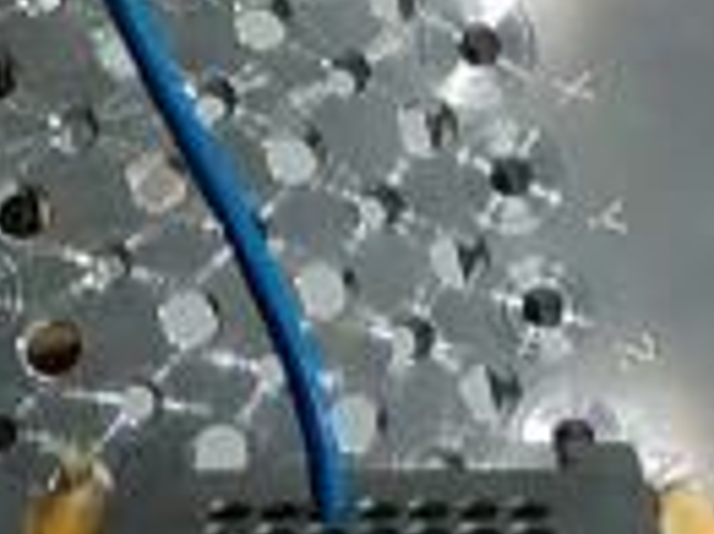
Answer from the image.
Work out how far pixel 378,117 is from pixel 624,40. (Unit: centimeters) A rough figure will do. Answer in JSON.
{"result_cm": 4}
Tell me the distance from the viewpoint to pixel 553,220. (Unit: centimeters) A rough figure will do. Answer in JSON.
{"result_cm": 24}
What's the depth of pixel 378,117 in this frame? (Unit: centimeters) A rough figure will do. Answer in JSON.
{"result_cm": 24}
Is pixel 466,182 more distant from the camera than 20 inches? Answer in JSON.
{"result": false}
